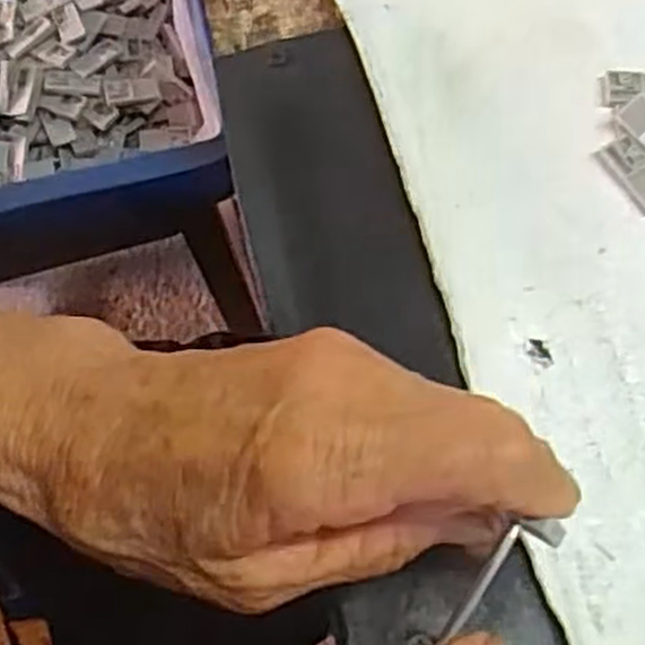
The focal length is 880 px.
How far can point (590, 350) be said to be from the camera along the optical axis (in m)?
0.275

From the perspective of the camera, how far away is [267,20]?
324mm

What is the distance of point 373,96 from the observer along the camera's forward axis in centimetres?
29.3

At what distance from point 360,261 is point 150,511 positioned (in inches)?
4.36

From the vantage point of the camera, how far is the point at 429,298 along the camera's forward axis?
0.270m

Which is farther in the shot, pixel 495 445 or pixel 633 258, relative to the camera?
pixel 633 258

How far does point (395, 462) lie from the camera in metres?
0.174

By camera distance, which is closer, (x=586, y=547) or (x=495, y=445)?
(x=495, y=445)

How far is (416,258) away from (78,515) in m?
0.124

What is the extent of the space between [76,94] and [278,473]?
353mm

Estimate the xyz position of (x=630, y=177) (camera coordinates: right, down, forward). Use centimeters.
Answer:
(10.4, -4.9, 29.0)

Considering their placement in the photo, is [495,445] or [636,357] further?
[636,357]

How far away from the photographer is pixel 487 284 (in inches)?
10.87

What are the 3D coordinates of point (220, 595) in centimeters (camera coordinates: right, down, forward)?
(-2.1, 5.6, 19.8)

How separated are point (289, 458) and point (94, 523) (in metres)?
0.051

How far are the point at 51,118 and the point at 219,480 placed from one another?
34.3 cm

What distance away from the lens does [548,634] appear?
0.240 metres

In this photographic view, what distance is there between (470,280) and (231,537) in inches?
4.87

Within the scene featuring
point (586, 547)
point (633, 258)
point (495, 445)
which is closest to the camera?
point (495, 445)

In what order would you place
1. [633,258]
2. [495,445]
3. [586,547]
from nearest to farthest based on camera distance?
1. [495,445]
2. [586,547]
3. [633,258]

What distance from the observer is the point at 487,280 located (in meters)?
0.277

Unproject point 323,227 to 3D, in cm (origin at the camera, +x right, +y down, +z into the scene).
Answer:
(0.0, -3.0, 28.0)

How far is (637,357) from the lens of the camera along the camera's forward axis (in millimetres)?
274
